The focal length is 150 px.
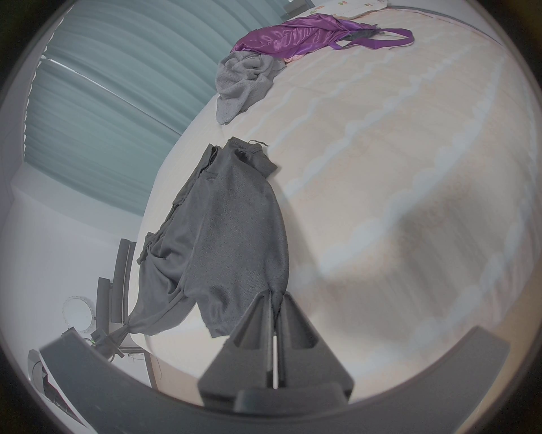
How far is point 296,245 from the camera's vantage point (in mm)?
117

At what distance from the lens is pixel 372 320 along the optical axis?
0.07 m

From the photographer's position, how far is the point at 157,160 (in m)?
1.41

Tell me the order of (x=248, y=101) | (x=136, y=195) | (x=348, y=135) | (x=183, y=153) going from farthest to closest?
(x=136, y=195), (x=183, y=153), (x=248, y=101), (x=348, y=135)

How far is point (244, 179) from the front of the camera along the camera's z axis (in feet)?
0.45

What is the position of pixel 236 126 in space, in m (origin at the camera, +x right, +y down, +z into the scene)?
(-0.072, -0.192, 0.276)

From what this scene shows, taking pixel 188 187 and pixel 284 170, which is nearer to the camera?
pixel 284 170

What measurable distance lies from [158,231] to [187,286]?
0.27m

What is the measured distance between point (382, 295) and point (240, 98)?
0.39 m

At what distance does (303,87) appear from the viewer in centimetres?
18.9

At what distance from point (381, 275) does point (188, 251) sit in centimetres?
25.1

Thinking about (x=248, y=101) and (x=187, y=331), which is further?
(x=248, y=101)

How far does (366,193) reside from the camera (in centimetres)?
9.4

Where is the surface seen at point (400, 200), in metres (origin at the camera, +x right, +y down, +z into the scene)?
(0.087, -0.011, 0.078)

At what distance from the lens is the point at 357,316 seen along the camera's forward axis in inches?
2.91

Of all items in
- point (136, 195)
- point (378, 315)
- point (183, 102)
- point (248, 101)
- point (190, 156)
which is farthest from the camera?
point (136, 195)

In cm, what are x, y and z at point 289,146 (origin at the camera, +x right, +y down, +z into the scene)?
(2.2, -8.3, 16.0)

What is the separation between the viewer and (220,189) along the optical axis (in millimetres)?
145

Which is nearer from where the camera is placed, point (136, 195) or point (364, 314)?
point (364, 314)

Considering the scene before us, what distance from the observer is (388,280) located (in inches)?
2.76

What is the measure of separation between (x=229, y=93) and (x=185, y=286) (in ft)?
1.26

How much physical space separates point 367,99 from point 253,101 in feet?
0.80

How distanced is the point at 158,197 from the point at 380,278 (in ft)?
2.67
